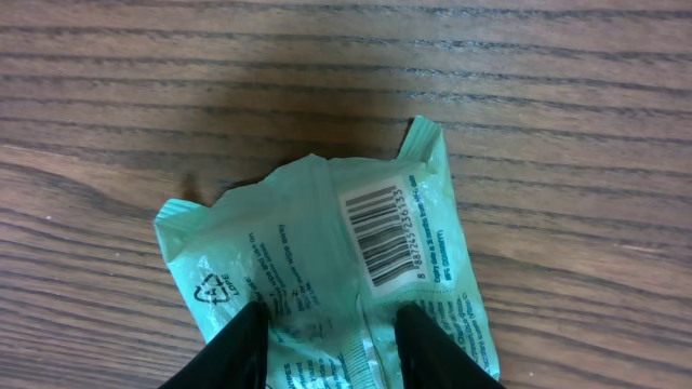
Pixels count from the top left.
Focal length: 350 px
Please report the distance between the lens and point (329, 314).
Options: 0.042 m | 0.020 m | 0.089 m
Answer: 0.089 m
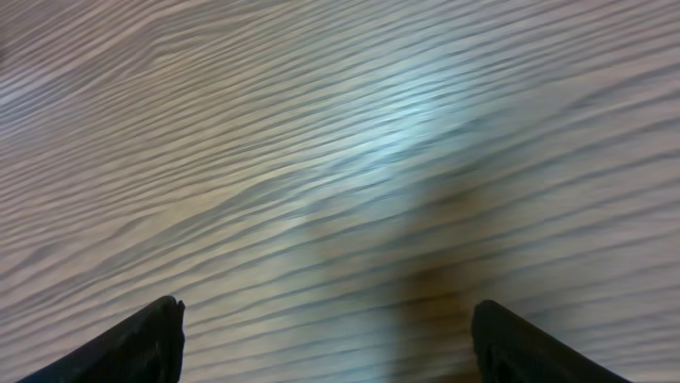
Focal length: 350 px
Please report the distance between the lens and point (343, 100).
Options: 0.243 m | 0.107 m | 0.161 m
Answer: 0.161 m
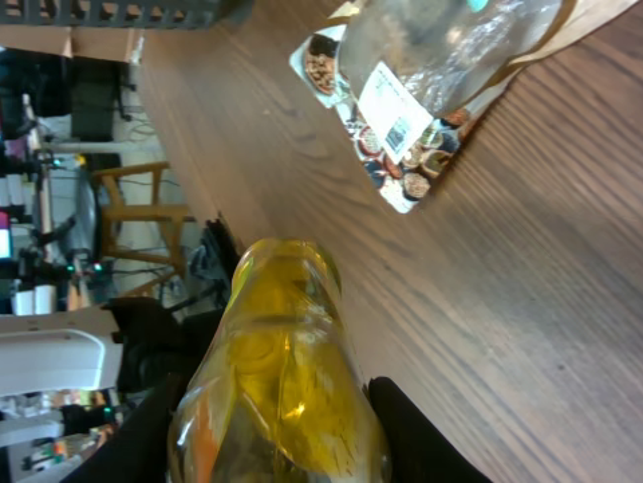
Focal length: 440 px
Please report the distance between the lens and point (127, 332).
Options: 1.291 m | 0.397 m | 0.871 m | 0.588 m
Answer: 0.397 m
